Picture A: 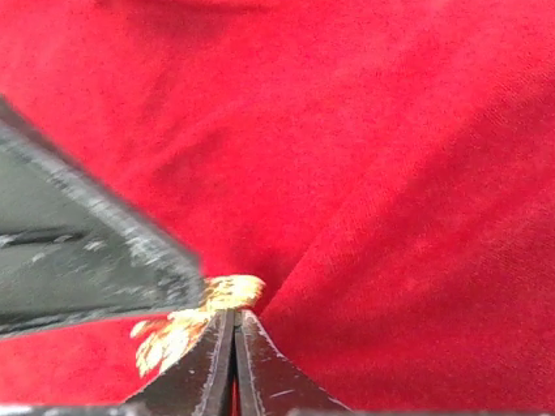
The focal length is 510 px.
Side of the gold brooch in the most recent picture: left.
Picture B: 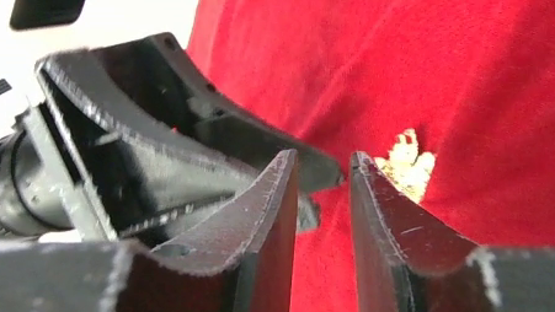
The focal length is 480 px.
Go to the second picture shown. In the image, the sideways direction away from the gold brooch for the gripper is left.
